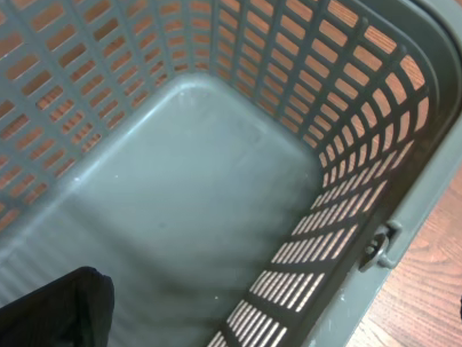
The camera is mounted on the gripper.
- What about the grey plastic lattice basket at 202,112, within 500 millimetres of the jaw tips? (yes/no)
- yes
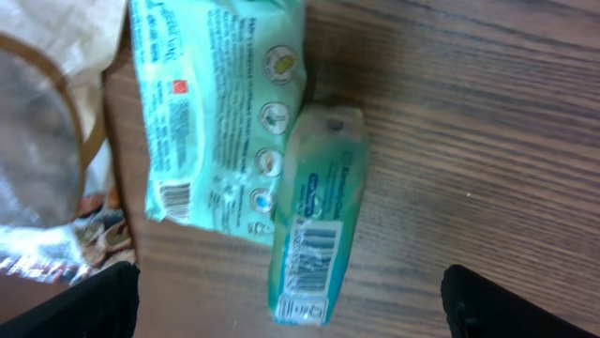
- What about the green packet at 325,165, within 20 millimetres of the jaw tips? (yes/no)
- no
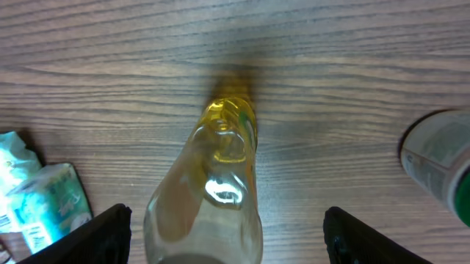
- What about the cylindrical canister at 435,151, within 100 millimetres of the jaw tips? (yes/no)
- no
